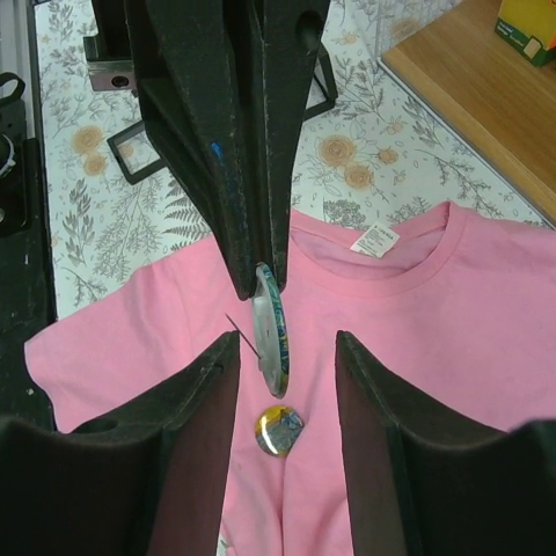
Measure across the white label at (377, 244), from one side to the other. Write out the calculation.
Real span ~ 2.9 cm
Opposite edges: (365, 232), (385, 253)
Span in pixels = sqrt((385 - 365)**2 + (253 - 232)**2) = 29 px
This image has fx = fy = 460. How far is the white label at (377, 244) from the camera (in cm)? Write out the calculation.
Distance from the camera = focal length * real span / span in pixels = 460 * 2.9 / 29 = 46.0 cm
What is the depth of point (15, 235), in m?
0.519
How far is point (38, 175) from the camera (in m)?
0.538
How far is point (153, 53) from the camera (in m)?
0.142
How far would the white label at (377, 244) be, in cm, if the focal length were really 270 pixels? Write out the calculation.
Distance from the camera = focal length * real span / span in pixels = 270 * 2.9 / 29 = 27.0 cm
